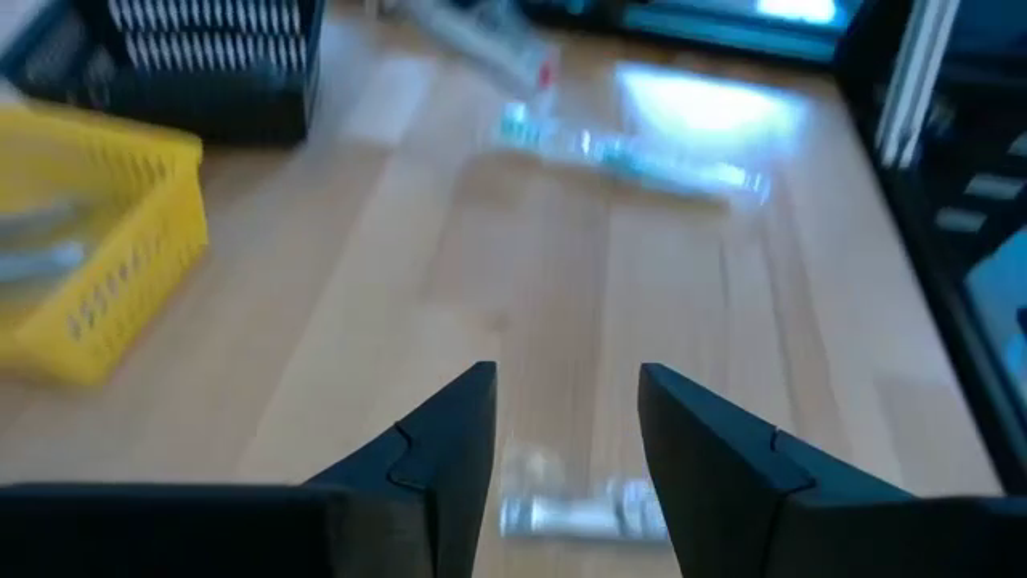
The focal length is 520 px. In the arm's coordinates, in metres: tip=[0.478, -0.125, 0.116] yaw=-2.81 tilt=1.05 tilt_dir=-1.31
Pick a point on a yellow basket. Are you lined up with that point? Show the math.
Yellow basket: at (113, 166)
Going straight down, the gripper lands at: (507, 539)
Error right in the picture ~ -0.197 m
Error up in the picture ~ 0.152 m
Picture right, in the arm's axes = (cos(yaw), sin(yaw)) = (cos(-2.81), sin(-2.81)) = (-0.946, -0.326)
Picture up, in the arm's axes = (-sin(yaw), cos(yaw)) = (0.326, -0.946)
Move = error right * picture right + error up * picture up = -0.197 * (-0.946, -0.326) + 0.152 * (0.326, -0.946) = (0.236, -0.080) m
New position = tip + move = (0.478, -0.125) + (0.236, -0.080) = (0.714, -0.205) m
Length of the move = sqrt(0.236**2 + (-0.080)**2) = 0.249 m
Lined up (within 0.02 m)? 0.249 >= 0.02, so no
